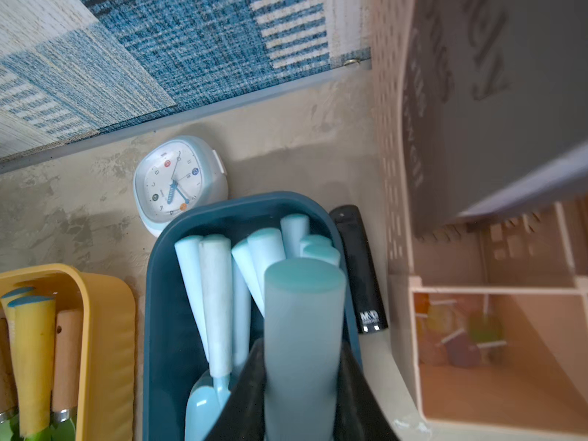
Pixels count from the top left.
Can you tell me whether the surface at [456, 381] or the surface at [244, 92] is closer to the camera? The surface at [456, 381].
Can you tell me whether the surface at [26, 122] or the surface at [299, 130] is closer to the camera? The surface at [299, 130].
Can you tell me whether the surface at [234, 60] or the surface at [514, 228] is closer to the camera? The surface at [514, 228].
